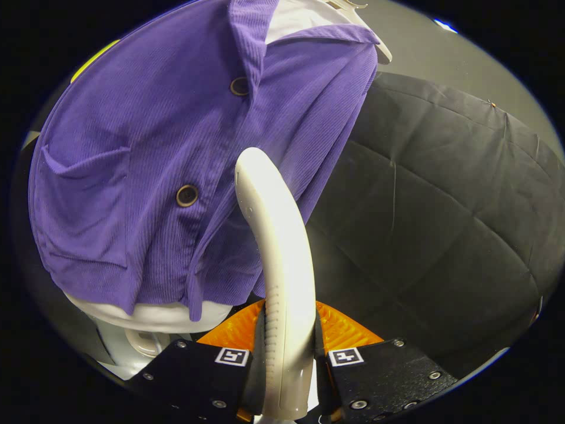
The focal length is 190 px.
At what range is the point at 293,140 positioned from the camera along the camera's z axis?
171mm

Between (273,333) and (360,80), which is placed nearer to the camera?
(273,333)

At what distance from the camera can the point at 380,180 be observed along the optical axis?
1.866 feet

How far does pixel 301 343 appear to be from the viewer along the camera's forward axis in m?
0.084

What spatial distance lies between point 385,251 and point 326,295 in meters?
0.277

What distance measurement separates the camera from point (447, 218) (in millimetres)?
400

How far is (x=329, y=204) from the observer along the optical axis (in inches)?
26.87

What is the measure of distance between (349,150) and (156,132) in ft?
2.253

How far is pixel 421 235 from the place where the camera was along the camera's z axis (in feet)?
1.473

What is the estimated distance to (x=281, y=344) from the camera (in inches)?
3.27

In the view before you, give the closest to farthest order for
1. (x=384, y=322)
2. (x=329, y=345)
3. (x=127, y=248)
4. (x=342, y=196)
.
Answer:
(x=329, y=345) < (x=127, y=248) < (x=384, y=322) < (x=342, y=196)

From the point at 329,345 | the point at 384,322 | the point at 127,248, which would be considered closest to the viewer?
the point at 329,345

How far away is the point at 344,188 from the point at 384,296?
440mm

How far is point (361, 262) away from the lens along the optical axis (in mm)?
559

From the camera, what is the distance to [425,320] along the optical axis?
368 mm

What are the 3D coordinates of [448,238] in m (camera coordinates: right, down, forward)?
(0.463, 0.078, 0.389)

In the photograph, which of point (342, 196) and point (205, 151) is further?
point (342, 196)

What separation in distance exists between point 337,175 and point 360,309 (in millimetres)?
548

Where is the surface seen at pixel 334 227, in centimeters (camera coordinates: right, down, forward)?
(18.0, 5.9, 64.9)

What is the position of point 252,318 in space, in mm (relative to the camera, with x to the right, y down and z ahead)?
(-20, 77, 104)

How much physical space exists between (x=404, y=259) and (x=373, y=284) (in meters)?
0.132

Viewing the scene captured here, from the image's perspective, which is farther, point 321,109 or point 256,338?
point 321,109

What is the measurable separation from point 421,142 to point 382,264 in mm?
489
